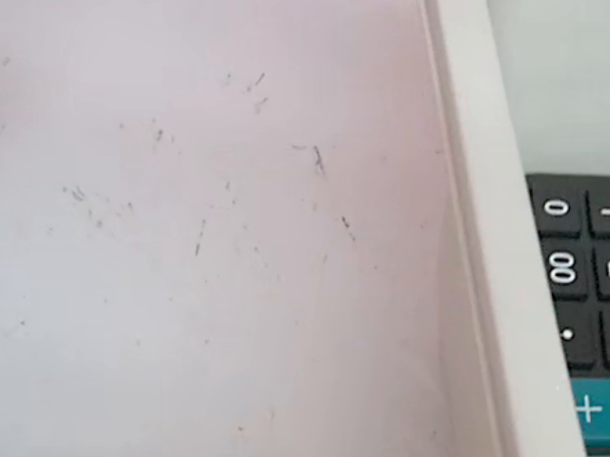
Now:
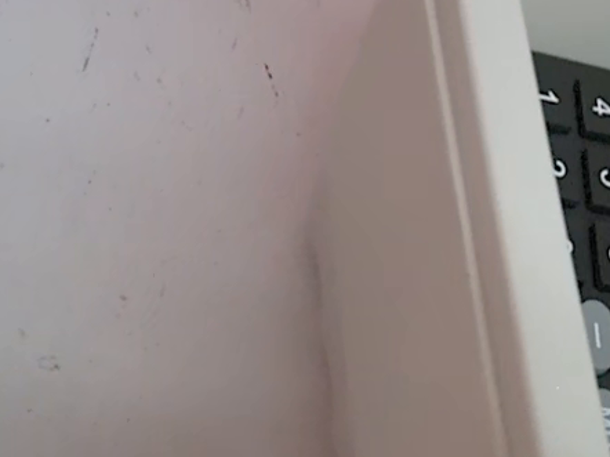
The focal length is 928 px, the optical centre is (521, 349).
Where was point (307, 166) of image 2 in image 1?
[385, 292]
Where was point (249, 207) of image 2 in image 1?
[338, 336]
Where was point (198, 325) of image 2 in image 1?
[303, 440]
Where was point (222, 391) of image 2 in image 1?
out of view
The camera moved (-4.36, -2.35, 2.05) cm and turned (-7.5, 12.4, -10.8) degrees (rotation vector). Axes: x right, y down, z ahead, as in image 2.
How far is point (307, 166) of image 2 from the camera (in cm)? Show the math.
Same point in image 1: (385, 292)
Lens distortion: small, but non-square pixels can throw off triangulation
Depth by eye ≈ 29.1 cm
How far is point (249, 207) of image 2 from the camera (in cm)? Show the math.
Same point in image 1: (338, 336)
Lens distortion: small, but non-square pixels can throw off triangulation
Depth by eye ≈ 27.6 cm
